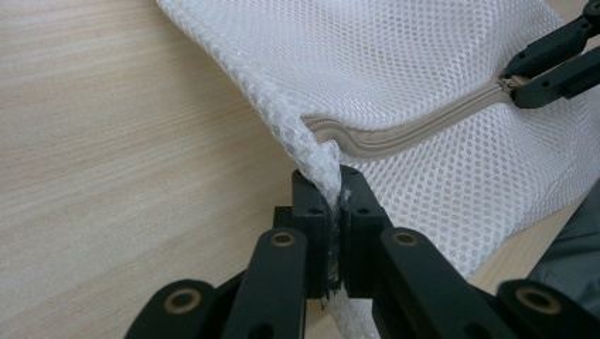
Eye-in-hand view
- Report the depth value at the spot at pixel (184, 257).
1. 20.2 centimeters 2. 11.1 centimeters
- 2
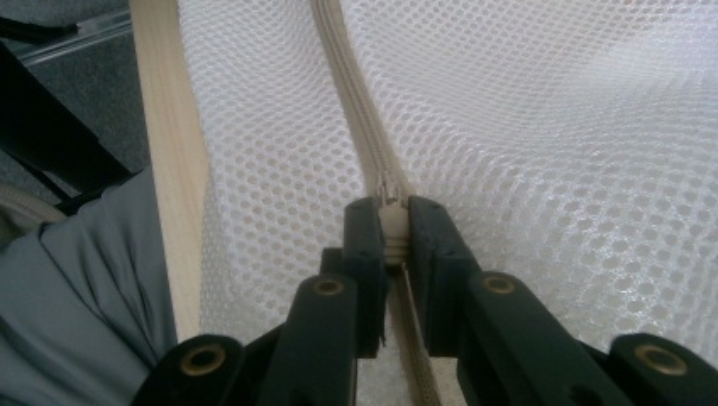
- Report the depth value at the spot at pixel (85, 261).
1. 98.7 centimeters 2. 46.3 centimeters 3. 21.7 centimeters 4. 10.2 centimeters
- 3
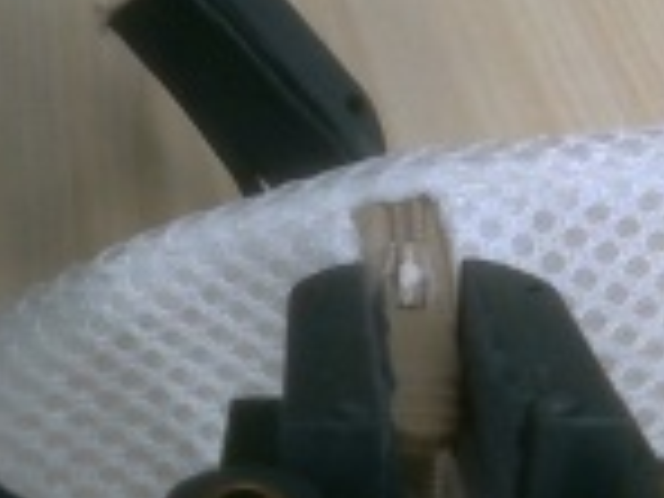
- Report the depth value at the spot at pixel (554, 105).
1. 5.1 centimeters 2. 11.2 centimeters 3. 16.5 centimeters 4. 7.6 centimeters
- 3
